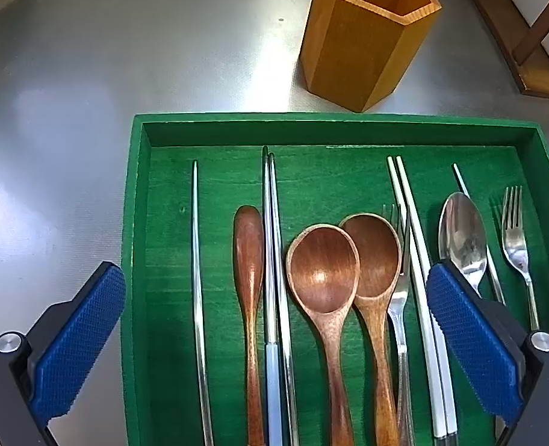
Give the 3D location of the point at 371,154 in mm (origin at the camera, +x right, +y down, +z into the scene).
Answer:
(71, -48, 261)

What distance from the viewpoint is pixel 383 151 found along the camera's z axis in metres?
0.26

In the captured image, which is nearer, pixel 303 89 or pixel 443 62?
pixel 303 89

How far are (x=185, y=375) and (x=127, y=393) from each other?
43 mm

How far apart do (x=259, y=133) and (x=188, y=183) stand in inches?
2.26

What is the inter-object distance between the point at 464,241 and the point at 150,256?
20.5 centimetres

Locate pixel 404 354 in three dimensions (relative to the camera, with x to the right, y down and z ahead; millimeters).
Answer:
(80, 85, 212)

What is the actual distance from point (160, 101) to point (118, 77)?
48 millimetres

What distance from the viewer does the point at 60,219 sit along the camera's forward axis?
0.23m

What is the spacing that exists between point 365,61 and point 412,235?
0.410ft

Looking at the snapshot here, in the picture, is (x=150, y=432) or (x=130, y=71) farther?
(x=130, y=71)

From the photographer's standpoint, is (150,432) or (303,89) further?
(303,89)

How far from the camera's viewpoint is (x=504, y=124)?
9.78 inches

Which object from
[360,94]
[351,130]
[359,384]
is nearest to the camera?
[359,384]

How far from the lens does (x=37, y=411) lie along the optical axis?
57 mm

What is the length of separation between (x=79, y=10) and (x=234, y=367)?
353 millimetres

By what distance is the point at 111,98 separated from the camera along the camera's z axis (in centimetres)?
26.5

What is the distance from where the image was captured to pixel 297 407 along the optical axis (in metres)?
0.20

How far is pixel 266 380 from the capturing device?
0.665 feet

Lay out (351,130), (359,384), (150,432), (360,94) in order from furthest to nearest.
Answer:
(360,94) > (351,130) > (359,384) > (150,432)

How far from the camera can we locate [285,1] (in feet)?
1.05

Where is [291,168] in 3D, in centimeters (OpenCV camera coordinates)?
(1.1, -3.7, 25.1)

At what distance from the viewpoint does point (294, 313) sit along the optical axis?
0.726 feet
